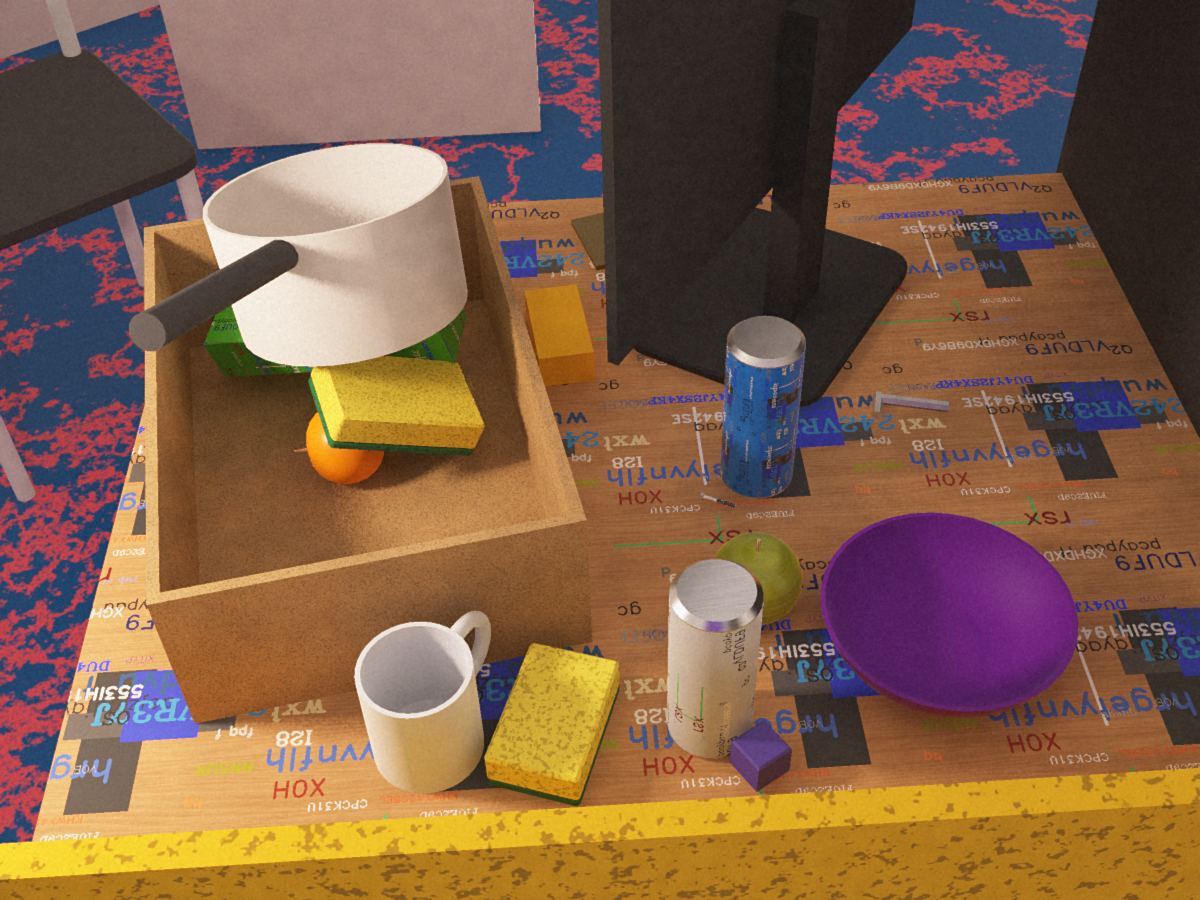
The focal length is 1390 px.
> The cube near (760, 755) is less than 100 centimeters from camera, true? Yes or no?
Yes.
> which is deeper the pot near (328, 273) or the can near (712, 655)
The pot.
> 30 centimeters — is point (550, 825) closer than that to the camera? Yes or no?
No.
